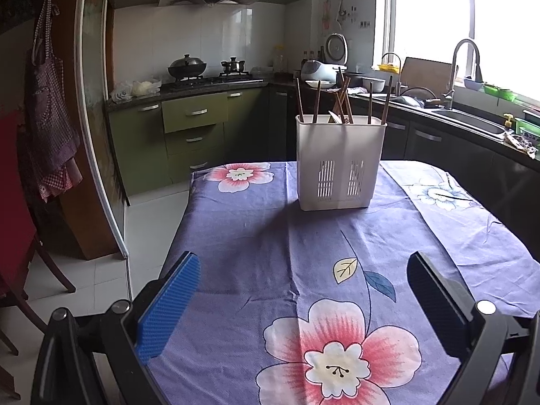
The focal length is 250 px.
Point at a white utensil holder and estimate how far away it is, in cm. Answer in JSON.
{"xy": [338, 159], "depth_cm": 40.1}
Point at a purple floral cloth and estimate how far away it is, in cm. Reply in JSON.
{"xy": [304, 325], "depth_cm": 24.3}
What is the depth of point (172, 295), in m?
0.081
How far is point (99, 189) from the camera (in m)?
0.957
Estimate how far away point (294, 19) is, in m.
2.130
